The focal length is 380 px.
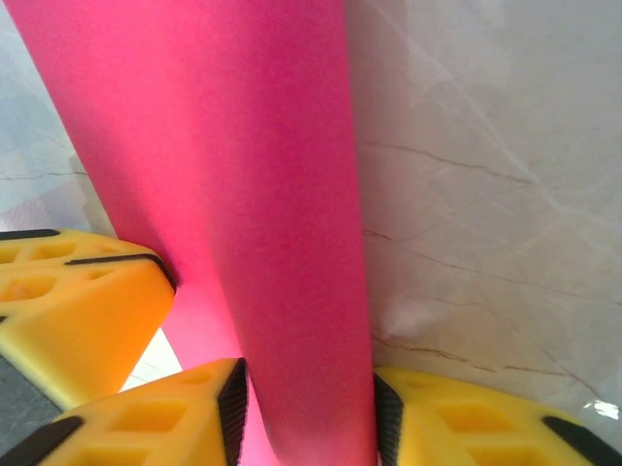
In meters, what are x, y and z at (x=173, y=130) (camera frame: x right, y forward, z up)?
(-0.027, 0.076, 0.021)

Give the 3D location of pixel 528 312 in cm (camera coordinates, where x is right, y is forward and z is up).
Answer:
(3.6, 6.2, -1.3)

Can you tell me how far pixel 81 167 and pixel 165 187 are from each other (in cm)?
3.6

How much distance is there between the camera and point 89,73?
83 mm

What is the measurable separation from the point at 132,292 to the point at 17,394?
31 mm

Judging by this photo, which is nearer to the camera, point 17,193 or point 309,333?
point 309,333

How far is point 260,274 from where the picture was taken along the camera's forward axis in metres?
0.07

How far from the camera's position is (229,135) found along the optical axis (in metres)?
0.06

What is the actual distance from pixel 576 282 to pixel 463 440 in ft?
0.10

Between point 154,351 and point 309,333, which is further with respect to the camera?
point 154,351

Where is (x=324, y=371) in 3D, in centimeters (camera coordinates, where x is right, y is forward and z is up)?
(0.3, 7.4, -2.6)

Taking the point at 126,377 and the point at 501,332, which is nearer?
the point at 501,332

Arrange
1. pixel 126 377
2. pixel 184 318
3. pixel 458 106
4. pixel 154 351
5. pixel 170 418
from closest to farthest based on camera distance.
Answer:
pixel 458 106, pixel 170 418, pixel 126 377, pixel 184 318, pixel 154 351

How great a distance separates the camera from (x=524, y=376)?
0.226 feet

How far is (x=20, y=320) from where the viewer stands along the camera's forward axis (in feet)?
0.26

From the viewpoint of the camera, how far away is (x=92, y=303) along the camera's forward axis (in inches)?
3.49

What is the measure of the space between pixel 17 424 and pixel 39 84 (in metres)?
0.08

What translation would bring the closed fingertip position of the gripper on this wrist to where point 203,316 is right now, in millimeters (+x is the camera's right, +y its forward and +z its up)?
(-31, 18, 11)

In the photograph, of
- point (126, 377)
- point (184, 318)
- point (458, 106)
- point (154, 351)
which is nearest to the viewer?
point (458, 106)

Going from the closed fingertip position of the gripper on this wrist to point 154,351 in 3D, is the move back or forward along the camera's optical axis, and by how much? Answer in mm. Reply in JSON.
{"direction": "forward", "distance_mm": 57}

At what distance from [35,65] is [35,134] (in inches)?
0.96

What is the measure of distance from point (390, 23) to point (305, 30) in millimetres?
11

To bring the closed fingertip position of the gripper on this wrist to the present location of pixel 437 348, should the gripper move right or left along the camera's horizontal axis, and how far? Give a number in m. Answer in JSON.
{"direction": "right", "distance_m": 0.025}

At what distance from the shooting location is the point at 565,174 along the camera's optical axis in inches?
1.94

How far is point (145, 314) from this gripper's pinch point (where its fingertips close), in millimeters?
47

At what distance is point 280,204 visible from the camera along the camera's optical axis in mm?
59

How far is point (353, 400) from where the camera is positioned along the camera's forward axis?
77 millimetres
